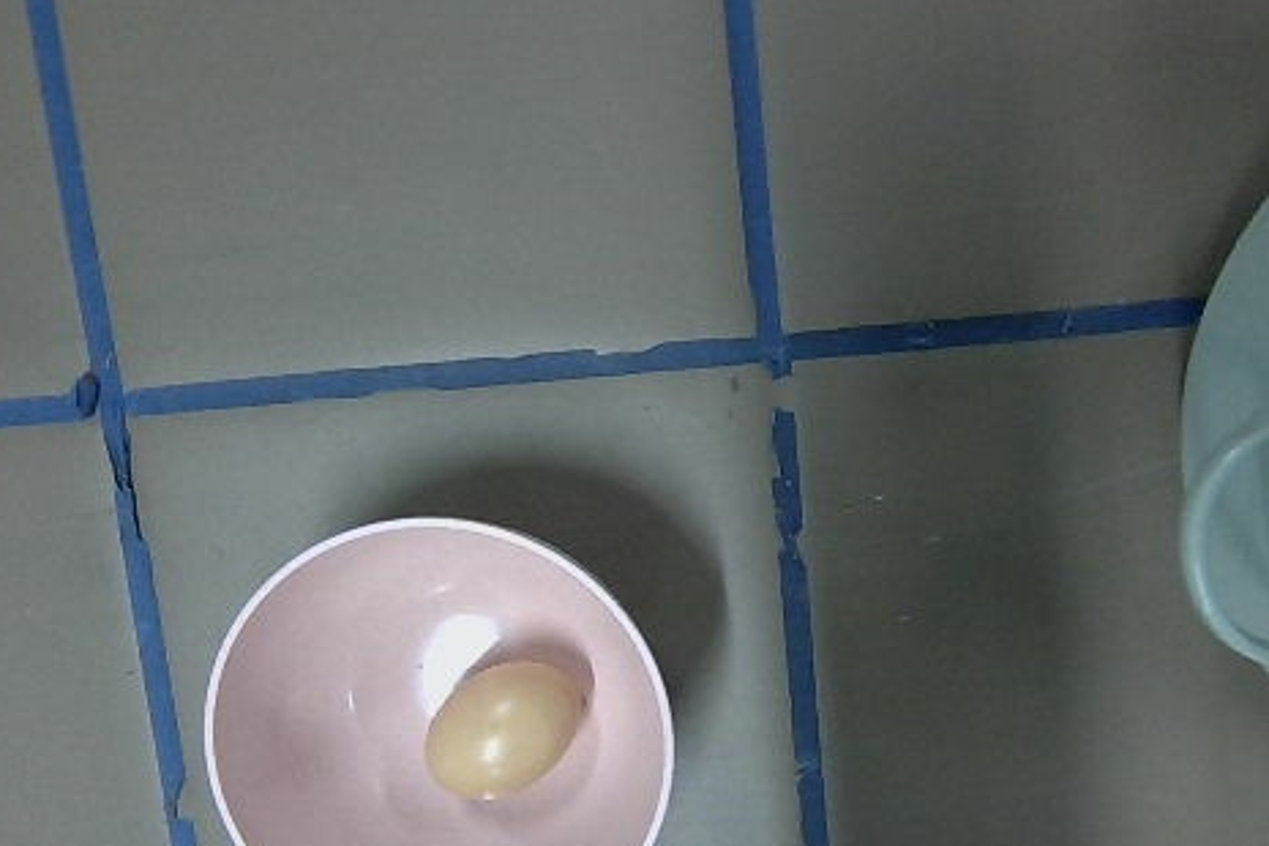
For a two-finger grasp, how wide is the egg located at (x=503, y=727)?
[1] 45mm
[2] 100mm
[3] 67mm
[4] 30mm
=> 1
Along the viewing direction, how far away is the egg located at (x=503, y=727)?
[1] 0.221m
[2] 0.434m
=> 2
